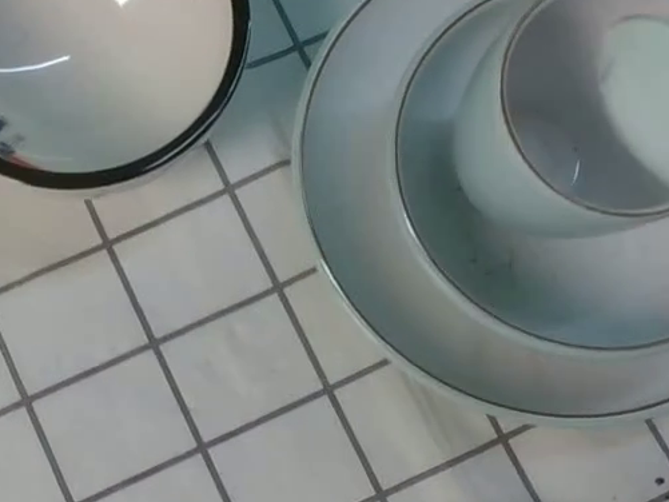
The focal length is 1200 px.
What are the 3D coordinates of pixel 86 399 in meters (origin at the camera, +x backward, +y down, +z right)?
(-0.401, 0.050, -0.084)

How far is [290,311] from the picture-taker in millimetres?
418

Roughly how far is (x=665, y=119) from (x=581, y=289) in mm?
90

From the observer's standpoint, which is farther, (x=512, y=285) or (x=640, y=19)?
(x=512, y=285)

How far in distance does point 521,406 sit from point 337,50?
0.449ft

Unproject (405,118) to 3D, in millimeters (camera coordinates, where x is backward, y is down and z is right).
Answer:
(-390, -42, 22)

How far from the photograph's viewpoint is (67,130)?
0.40 meters

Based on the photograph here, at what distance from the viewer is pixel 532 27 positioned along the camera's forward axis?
1.158 feet

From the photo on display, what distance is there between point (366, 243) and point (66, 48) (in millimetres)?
123

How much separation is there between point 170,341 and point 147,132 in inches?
2.82

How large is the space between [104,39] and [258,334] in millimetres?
114

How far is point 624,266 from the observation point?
417 mm

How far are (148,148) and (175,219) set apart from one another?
0.04m

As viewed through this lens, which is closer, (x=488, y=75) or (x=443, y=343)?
(x=488, y=75)

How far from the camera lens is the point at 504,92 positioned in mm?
343

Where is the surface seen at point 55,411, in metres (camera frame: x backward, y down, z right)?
(-0.399, 0.054, -0.094)

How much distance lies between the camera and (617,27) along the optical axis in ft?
1.19

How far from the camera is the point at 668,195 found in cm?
36.2

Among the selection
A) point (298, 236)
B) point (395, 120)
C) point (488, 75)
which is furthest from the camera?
point (298, 236)

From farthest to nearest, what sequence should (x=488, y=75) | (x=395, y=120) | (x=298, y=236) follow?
(x=298, y=236) > (x=395, y=120) > (x=488, y=75)

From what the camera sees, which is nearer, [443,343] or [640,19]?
[640,19]

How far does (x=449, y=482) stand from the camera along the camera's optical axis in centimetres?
40.8

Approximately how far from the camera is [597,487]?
414mm
